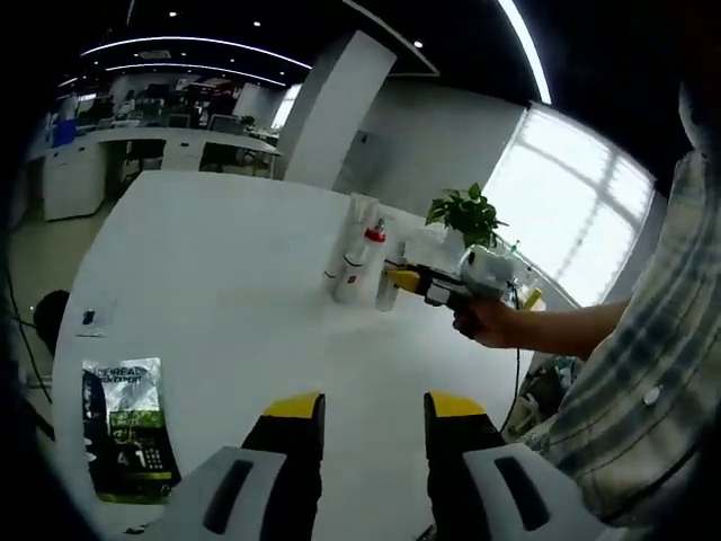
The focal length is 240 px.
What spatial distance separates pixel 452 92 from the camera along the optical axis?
7.409ft

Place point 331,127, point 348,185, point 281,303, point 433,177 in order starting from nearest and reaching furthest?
point 281,303, point 331,127, point 433,177, point 348,185

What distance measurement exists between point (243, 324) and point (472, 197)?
3.856ft

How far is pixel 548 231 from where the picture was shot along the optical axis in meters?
1.867

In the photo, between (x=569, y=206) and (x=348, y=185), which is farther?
(x=348, y=185)

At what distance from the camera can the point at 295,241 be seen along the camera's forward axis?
0.542 meters

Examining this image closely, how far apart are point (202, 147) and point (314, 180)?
58.83 inches

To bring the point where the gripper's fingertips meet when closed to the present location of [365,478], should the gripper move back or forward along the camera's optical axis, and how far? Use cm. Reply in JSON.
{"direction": "forward", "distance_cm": 6.2}

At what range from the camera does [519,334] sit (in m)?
0.316

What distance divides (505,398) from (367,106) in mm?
3096

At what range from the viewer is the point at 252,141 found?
2.163m

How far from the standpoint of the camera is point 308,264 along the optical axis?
0.482 m

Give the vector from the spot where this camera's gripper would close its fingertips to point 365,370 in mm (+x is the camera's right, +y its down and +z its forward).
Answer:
(-6, 67, 193)

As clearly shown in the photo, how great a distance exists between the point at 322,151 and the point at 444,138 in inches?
59.36

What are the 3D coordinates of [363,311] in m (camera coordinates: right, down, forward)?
(-0.015, 0.048, 0.432)

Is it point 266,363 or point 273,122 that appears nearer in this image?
point 266,363

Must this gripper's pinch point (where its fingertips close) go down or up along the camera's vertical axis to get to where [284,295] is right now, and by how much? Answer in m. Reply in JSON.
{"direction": "up", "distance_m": 0.033}

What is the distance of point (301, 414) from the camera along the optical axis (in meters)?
0.087

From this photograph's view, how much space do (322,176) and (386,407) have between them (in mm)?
2932

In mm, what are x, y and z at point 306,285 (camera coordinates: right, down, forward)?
(-116, 1, 420)

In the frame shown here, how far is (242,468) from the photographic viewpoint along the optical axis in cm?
4.8

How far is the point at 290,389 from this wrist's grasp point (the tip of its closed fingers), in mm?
164

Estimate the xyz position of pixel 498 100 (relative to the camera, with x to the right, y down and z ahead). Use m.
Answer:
(1.532, -2.225, 1.909)

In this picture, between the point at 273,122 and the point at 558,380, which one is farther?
the point at 273,122

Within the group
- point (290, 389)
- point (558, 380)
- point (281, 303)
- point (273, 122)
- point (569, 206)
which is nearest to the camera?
point (290, 389)

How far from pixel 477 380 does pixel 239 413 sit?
1.314ft

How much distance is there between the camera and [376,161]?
3138mm
